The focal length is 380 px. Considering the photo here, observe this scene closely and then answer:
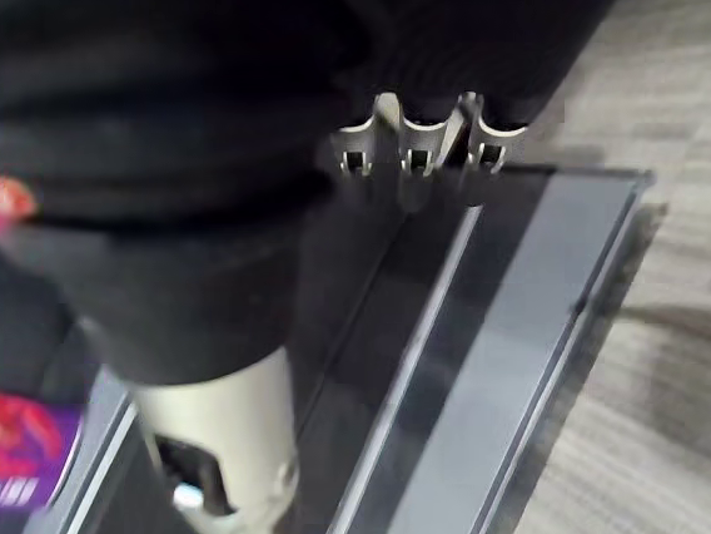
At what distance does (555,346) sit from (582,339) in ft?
0.093

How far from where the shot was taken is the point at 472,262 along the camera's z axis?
53.2 cm

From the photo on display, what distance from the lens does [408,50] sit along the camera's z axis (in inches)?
2.50

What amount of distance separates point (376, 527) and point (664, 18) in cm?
92.0

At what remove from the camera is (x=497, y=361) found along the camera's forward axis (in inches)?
17.77

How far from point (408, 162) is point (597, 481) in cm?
50.6

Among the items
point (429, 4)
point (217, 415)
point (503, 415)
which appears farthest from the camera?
point (503, 415)

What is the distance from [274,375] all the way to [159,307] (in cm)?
4.5

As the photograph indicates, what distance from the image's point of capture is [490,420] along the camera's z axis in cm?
42.7

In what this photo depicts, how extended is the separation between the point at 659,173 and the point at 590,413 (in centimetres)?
35.7

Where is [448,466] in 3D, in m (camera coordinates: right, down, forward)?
(0.109, 0.234, 0.434)

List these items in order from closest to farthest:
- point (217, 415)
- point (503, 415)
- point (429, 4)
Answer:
point (429, 4) < point (217, 415) < point (503, 415)

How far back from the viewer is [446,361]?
1.621ft

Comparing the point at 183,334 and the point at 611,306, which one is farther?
the point at 611,306

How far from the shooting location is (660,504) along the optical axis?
40.4 centimetres

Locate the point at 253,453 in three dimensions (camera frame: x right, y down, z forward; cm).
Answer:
(-3.1, 5.6, 11.2)

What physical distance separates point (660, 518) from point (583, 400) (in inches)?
5.53

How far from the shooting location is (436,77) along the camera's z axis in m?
0.070

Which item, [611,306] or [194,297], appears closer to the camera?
[194,297]

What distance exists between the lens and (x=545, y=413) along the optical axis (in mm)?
401

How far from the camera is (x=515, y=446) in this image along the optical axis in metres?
0.400

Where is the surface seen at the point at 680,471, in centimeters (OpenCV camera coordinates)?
(36.0, 22.7, 40.5)
